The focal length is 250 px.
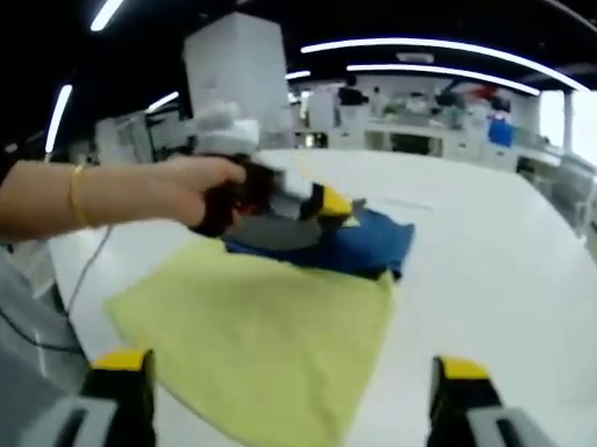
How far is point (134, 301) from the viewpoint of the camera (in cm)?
28.5

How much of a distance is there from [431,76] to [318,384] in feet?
22.674

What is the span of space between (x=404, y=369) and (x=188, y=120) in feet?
12.073

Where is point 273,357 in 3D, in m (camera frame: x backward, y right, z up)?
(-0.203, -0.023, -0.124)

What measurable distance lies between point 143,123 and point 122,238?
6.118 metres

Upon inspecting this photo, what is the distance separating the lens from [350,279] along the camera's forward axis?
297 mm

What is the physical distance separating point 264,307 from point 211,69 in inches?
130.35

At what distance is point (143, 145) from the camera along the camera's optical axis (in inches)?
196.52

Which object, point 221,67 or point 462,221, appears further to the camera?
point 221,67

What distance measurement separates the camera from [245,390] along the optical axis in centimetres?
17.0

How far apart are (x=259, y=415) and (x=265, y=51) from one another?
3.653m

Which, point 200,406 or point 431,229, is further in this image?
point 431,229

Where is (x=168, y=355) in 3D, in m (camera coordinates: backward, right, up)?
(-0.203, -0.136, -0.137)

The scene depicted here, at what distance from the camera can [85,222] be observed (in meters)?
0.142

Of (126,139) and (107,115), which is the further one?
(126,139)

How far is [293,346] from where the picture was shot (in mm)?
213

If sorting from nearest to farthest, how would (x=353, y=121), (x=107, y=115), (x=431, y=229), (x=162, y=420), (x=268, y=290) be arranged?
1. (x=162, y=420)
2. (x=268, y=290)
3. (x=431, y=229)
4. (x=353, y=121)
5. (x=107, y=115)

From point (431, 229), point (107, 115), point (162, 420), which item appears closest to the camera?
point (162, 420)

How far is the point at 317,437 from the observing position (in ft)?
0.419

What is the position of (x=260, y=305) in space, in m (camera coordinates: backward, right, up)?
(-0.269, -0.043, -0.095)

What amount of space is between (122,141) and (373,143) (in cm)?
549.1

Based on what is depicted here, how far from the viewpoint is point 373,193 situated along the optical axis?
57.5cm

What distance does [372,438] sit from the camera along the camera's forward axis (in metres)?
0.121
